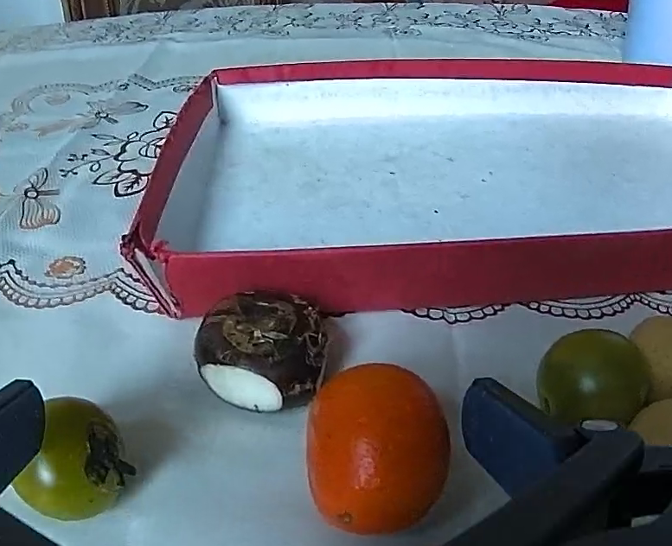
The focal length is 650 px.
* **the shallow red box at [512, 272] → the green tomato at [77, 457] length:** 159 mm
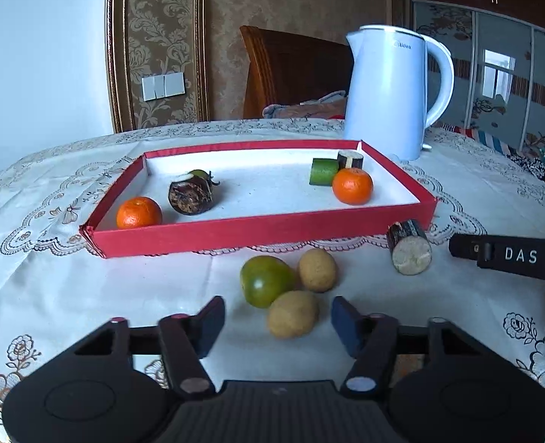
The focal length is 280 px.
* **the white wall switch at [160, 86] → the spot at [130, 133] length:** 405 mm
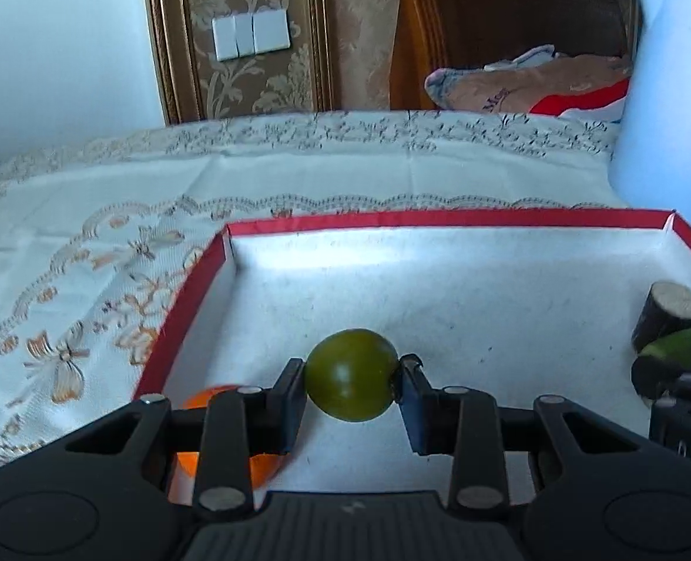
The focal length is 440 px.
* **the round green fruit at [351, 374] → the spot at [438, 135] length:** 402 mm
